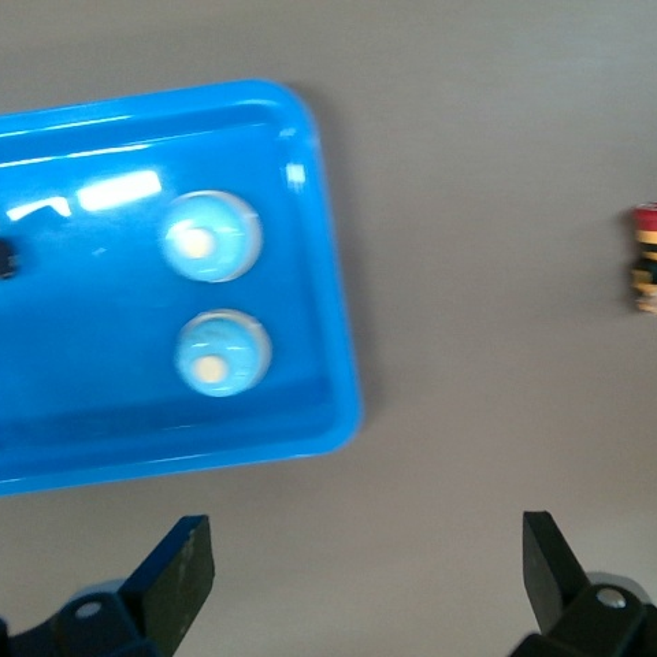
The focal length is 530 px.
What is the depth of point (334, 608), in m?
0.484
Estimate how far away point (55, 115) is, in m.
0.325
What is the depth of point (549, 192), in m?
0.379
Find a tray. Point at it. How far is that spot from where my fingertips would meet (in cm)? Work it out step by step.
Where the fingertips would meet: at (366, 523), depth: about 16.4 cm
Tray: at (344, 357), depth: about 37.7 cm
Forward = object depth - fingertip depth = 37.7 - 16.4 = 21.3 cm
Right of the fingertips: about -3.0 cm
Down from the fingertips: about -4.0 cm
Straight-line distance = sqrt(forward^2 + right^2 + down^2) = sqrt(21.3^2 + (-3.0)^2 + (-4.0)^2) = 21.9 cm
